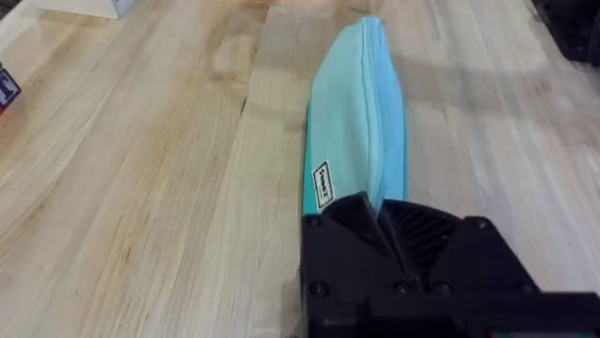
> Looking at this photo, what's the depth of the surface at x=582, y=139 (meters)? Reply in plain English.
The distance from the camera to the surface at x=582, y=139 is 0.351 meters.
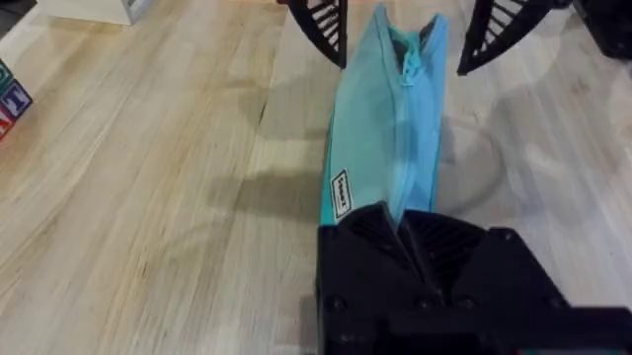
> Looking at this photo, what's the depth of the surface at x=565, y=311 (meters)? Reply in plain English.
The distance from the camera to the surface at x=565, y=311 is 0.096 meters.
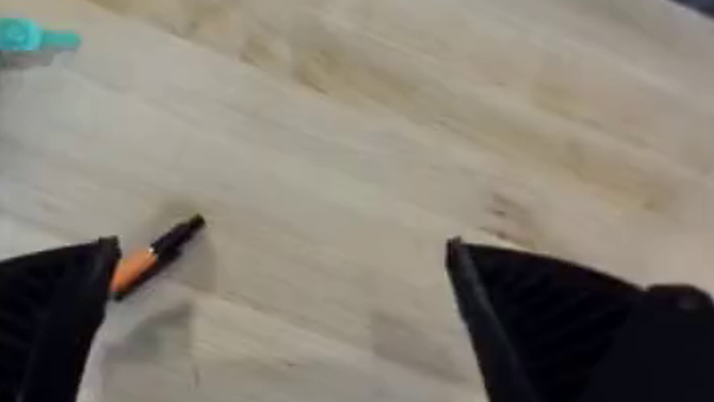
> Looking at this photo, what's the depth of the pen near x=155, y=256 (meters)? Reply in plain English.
The distance from the camera to the pen near x=155, y=256 is 0.389 meters.
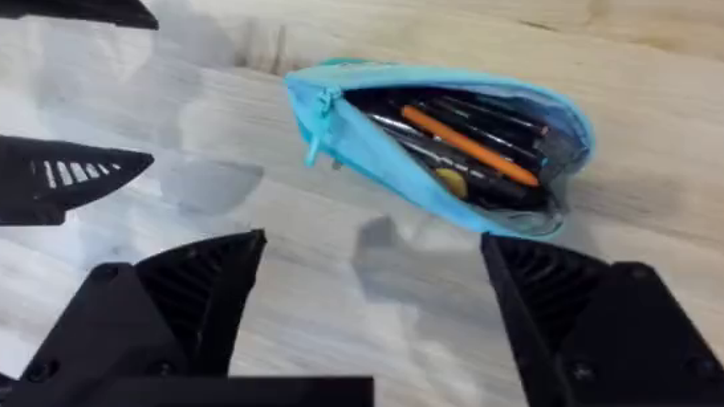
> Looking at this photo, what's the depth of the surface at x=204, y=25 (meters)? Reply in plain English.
The distance from the camera to the surface at x=204, y=25 is 0.452 meters.
